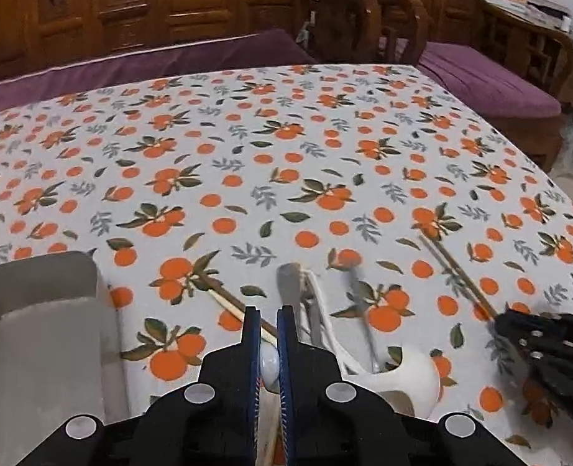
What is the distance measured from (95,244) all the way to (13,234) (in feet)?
0.348

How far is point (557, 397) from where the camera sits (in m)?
0.162

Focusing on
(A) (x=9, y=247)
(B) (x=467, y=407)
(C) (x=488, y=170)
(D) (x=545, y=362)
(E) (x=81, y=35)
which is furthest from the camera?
(E) (x=81, y=35)

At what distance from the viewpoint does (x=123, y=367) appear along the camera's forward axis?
245mm

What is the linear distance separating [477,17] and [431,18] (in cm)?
23.7

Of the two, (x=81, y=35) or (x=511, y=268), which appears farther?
(x=81, y=35)

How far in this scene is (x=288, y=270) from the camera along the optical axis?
0.308m

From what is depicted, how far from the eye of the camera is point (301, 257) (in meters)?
0.331

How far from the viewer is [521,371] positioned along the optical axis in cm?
25.3

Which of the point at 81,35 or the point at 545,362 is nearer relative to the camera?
the point at 545,362

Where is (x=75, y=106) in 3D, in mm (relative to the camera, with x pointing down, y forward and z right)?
(-207, 534, -345)

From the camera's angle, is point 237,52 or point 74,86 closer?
point 74,86

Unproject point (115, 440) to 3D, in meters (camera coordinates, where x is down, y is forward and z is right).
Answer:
(0.044, 0.066, -0.035)

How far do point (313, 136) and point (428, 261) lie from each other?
0.755 feet

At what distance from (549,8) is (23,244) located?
206.6 centimetres

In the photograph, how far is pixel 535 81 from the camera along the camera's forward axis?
43.25 inches

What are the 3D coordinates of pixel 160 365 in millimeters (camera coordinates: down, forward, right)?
(95, 250, -89)

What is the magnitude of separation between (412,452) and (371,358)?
0.687 ft

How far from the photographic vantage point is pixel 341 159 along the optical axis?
44.4cm

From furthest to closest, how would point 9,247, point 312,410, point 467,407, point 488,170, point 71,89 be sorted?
point 71,89, point 488,170, point 9,247, point 467,407, point 312,410

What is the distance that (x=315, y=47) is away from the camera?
1.020m

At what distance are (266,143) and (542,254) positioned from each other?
351mm

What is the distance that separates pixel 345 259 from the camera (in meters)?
0.333
